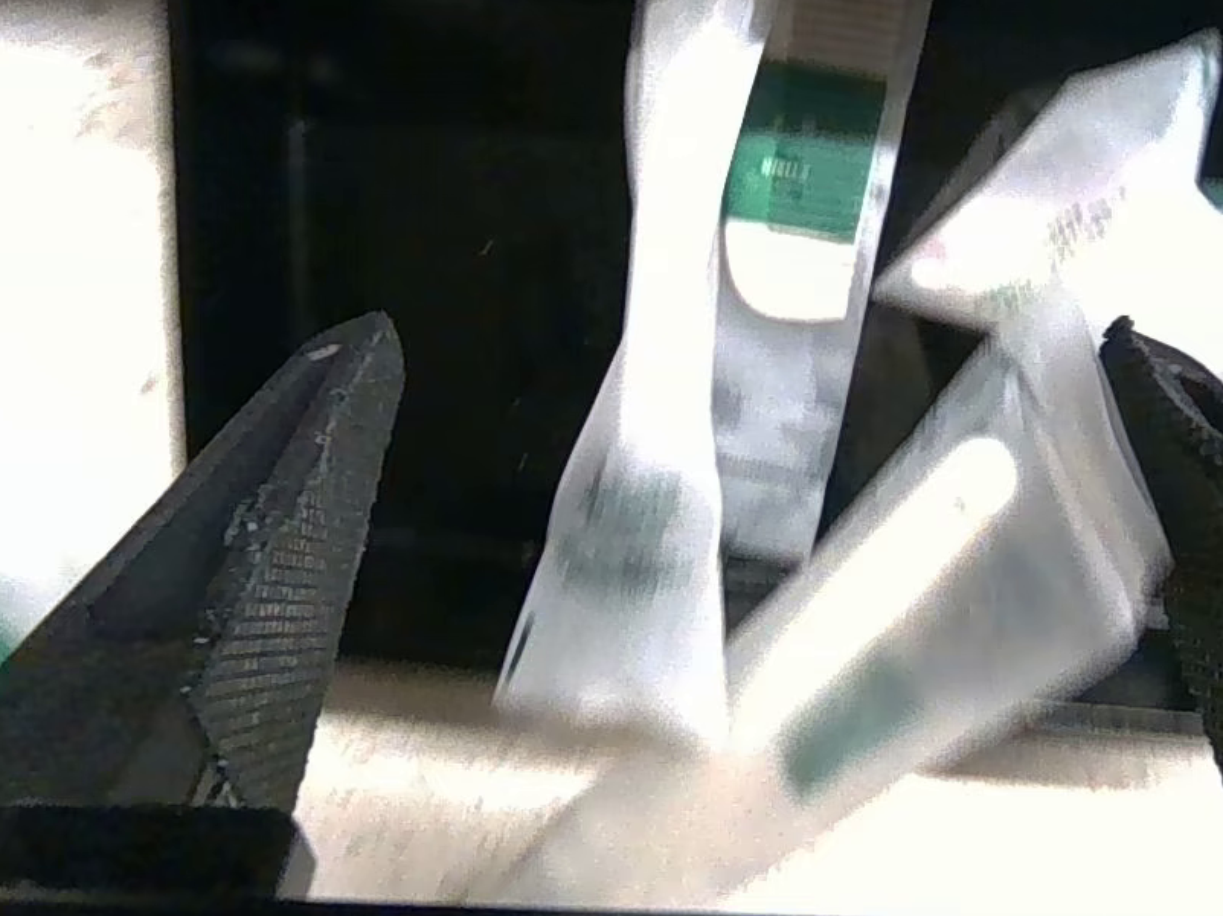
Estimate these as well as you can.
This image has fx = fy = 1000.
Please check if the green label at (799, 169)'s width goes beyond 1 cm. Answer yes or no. Yes.
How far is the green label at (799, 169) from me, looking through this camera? 17.5 cm.
